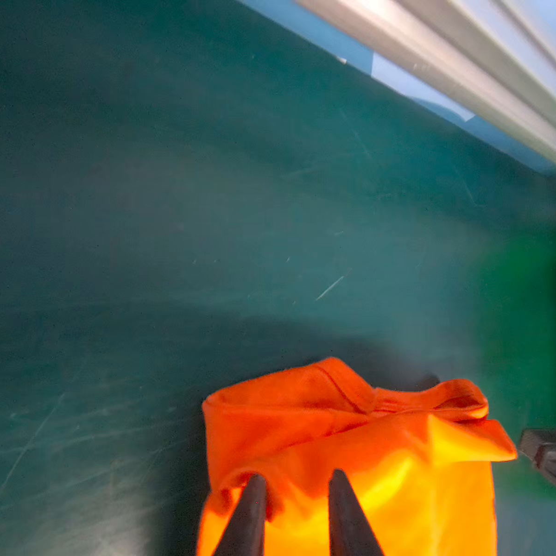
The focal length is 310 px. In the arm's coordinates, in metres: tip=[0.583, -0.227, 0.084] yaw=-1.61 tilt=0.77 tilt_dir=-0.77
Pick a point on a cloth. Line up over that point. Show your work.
Cloth: pixel (298, 423)
Spot straight below the gripper: (230, 422)
Offset right in the image: about 0.032 m
Offset up in the image: about -0.005 m
Image right, in the arm's axes = (cos(yaw), sin(yaw)) = (cos(-1.61), sin(-1.61)) = (-0.039, -0.999)
Image up, in the arm's axes = (-sin(yaw), cos(yaw)) = (0.999, -0.039)
Move = offset right * image right + offset up * image up = 0.032 * (-0.039, -0.999) + (-0.005) * (0.999, -0.039) = (-0.006, -0.032) m
Target = tip + move = (0.583, -0.227) + (-0.006, -0.032) = (0.577, -0.259) m
Distance to move = sqrt((-0.006)^2 + (-0.032)^2) = 0.033 m
Lined up before moving (within 0.02 m)? 0.033 >= 0.02, so no
